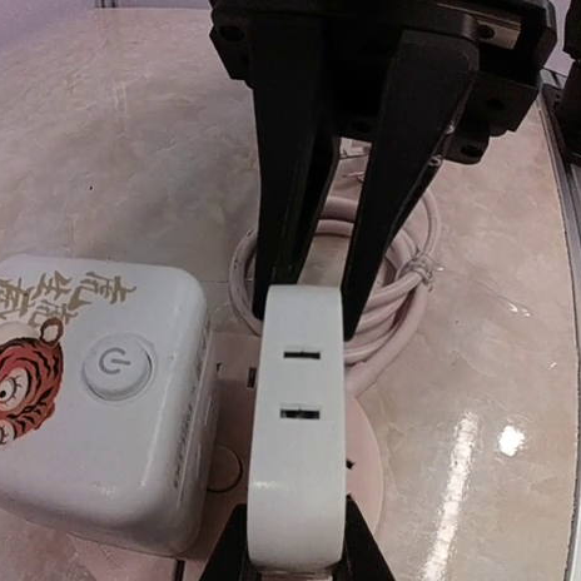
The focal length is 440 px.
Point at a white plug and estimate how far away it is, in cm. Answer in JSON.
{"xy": [296, 488], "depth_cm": 6.9}
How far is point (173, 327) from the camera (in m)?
0.084
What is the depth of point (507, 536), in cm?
13.7
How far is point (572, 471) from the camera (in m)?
0.153
